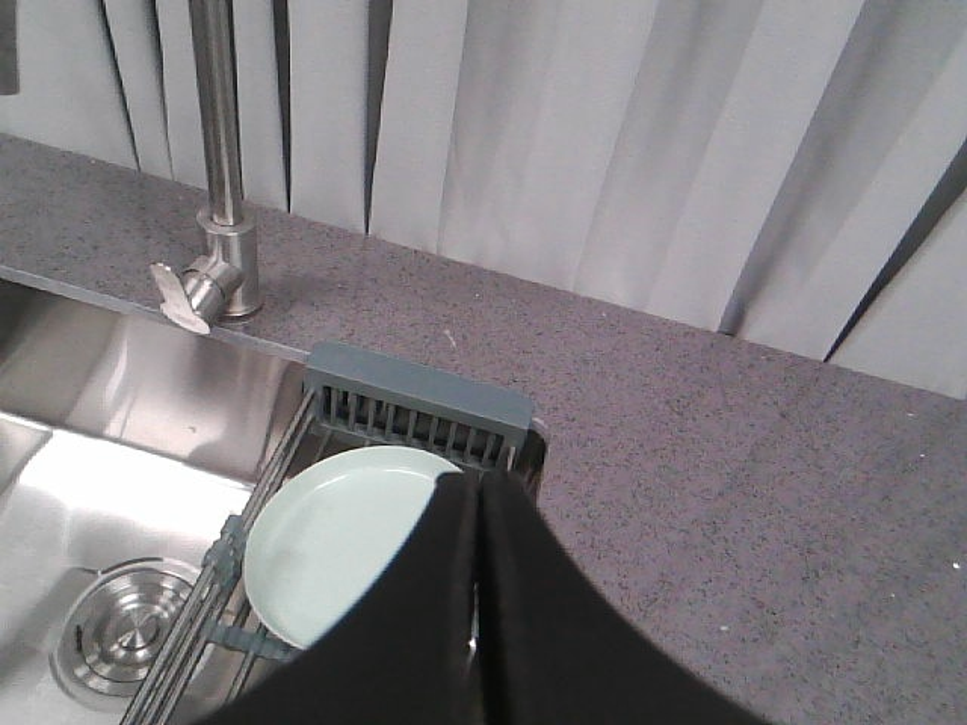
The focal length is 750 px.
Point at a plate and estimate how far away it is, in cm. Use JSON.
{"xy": [327, 535], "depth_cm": 58.1}
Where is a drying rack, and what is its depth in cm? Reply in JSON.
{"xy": [364, 399], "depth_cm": 63.2}
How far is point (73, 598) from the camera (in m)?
0.66
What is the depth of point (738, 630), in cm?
51.3
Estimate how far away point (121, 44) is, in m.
0.66
